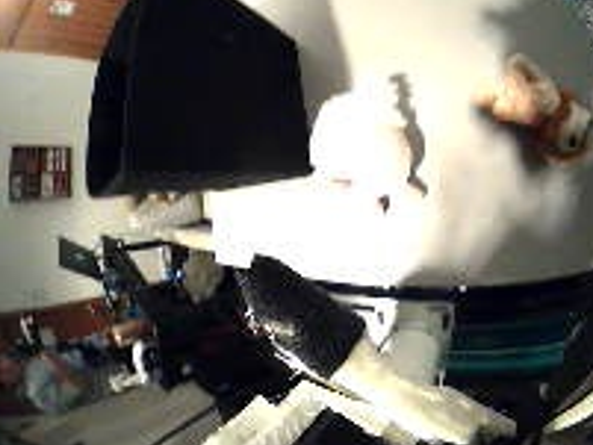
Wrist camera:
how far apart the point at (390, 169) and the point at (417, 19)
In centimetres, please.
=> About 24.9 centimetres, straight-line.
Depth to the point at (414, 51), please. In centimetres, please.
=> 23.8 centimetres.
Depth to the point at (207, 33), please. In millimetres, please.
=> The point at (207, 33) sits about 181 millimetres away.
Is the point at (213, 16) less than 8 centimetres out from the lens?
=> no
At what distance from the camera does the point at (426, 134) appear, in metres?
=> Roughly 0.258 metres from the viewpoint.
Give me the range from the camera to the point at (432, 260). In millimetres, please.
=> About 280 millimetres.
